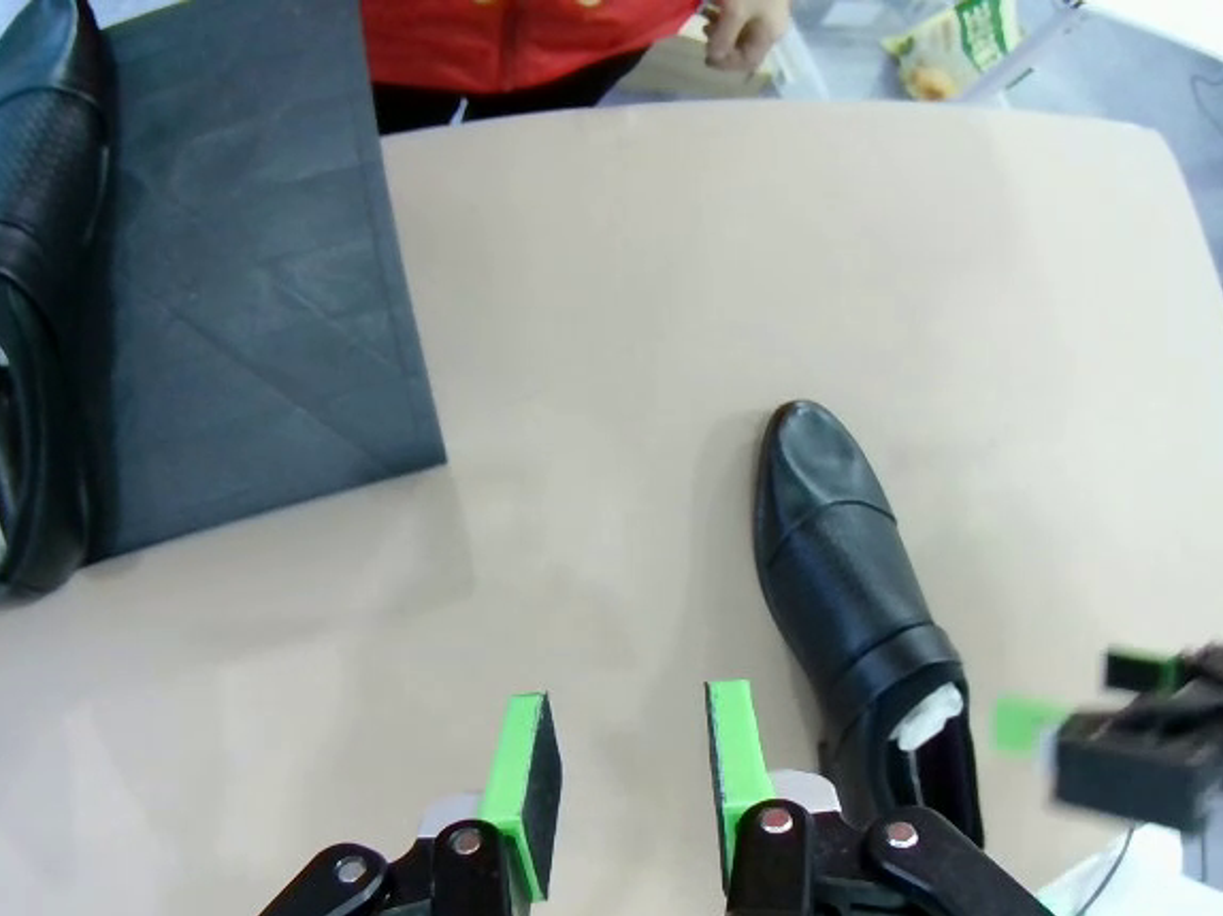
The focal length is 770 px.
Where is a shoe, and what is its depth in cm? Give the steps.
Position in the image: (838, 580)
Opposite edges: (795, 654), (928, 609)
Apparent size = √((928 − 795)² + (654 − 609)²) = 140 px
True size ≈ 7.5 cm
Depth = focal length × true size ÷ apparent size = 770 × 7.5 ÷ 140 = 41.2 cm
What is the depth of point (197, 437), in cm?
30.5
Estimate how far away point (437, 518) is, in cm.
39.6
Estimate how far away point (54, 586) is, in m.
0.251
